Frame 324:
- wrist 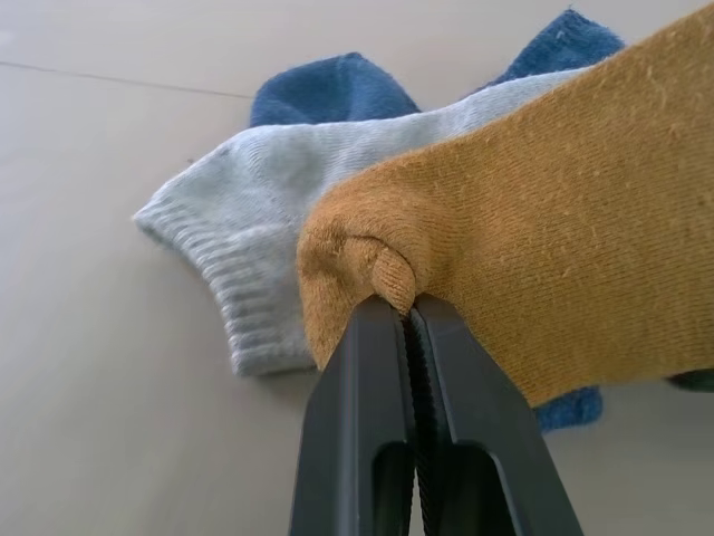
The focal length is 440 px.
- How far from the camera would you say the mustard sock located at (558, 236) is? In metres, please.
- 0.101 metres.
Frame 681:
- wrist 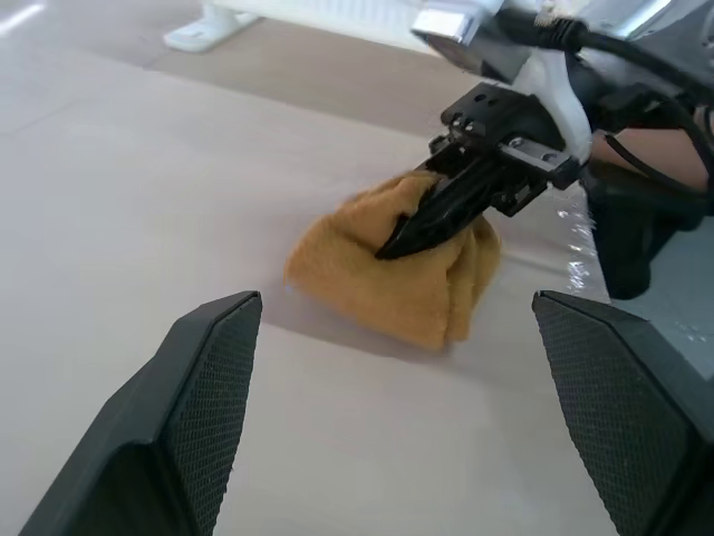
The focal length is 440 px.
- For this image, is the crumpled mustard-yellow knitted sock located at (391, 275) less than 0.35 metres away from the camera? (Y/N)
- Y.
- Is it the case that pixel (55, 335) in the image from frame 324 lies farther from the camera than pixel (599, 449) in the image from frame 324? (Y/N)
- Y.
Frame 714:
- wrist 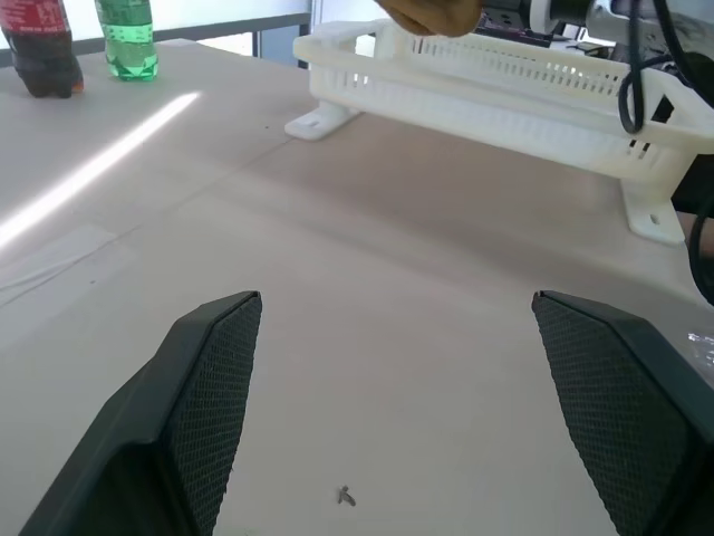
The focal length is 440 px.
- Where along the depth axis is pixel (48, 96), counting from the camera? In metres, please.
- 0.478 metres.
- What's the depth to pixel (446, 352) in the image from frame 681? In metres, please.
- 0.199 metres.
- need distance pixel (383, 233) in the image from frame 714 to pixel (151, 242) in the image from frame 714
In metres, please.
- 0.161 metres.
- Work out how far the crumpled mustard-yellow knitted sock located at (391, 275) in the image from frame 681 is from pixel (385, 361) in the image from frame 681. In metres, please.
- 0.039 metres.
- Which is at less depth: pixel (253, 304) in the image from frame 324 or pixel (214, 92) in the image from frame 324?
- Pixel (253, 304) in the image from frame 324.
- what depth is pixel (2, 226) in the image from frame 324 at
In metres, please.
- 0.155 metres.
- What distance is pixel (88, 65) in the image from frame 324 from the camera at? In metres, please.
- 0.235 metres.
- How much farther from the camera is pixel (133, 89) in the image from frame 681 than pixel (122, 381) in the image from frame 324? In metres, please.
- 0.223 metres.
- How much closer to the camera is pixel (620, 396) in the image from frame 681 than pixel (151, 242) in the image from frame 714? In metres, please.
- 0.220 metres.
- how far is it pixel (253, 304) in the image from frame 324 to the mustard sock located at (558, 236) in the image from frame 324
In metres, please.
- 0.080 metres.
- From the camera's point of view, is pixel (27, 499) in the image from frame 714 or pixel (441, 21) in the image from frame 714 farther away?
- Pixel (441, 21) in the image from frame 714.
